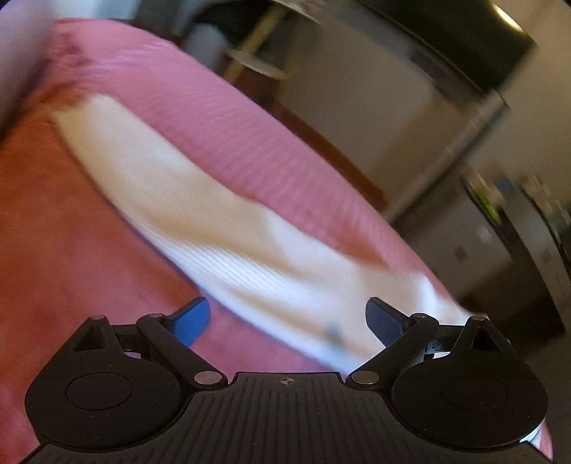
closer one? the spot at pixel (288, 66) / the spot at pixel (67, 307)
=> the spot at pixel (67, 307)
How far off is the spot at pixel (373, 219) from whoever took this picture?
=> 31.2 cm
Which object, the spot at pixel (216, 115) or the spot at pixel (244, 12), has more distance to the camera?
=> the spot at pixel (244, 12)
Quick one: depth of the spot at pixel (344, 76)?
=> 138.9 cm
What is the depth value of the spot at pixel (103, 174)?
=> 15.8 cm
